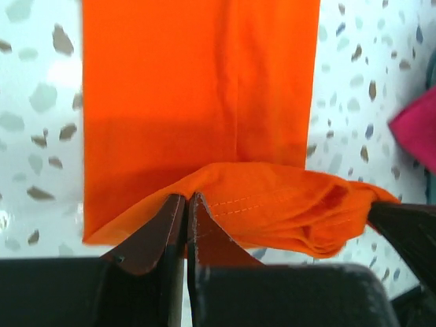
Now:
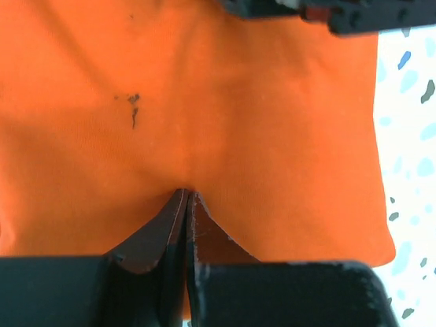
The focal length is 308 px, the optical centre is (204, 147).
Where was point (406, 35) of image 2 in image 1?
[342, 12]
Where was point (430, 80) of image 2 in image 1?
[358, 44]
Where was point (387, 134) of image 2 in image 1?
[327, 77]
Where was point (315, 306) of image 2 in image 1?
on the gripper
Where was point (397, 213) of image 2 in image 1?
[332, 134]
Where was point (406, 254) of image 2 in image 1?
[338, 163]
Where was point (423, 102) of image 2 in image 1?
[352, 61]
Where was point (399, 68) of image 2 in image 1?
[336, 34]
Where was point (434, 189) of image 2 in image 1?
[359, 122]
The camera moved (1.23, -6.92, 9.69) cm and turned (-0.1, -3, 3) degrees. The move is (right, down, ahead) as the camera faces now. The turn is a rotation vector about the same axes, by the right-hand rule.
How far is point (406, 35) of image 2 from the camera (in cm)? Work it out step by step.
In image 1: (342, 12)
Lens distortion: small
Corrected for the turn = (342, 12) rotated by (0.1, 3, -3) degrees = (354, 0)
Shift in x = 354 - 406 = -52 px
Pixels from centre = 354 - 204 = 150 px
Depth = (focal length × move right - pixels from centre × move ahead) / shift = (308 × 1.23 - 150 × 9.69) / (-52) = (378.84 - 1453.5) / (-52) = -1074.66 / (-52) = 20.7 cm
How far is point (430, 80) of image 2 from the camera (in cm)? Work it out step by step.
In image 1: (358, 44)
Lens distortion: small
Corrected for the turn = (358, 44) rotated by (0.1, 3, -3) degrees = (373, 32)
Shift in x = 373 - 430 = -57 px
Pixels from centre = 373 - 204 = 169 px
Depth = (focal length × move right - pixels from centre × move ahead) / shift = (308 × 1.23 - 169 × 9.69) / (-57) = (378.84 - 1637.61) / (-57) = -1258.77 / (-57) = 22.1 cm
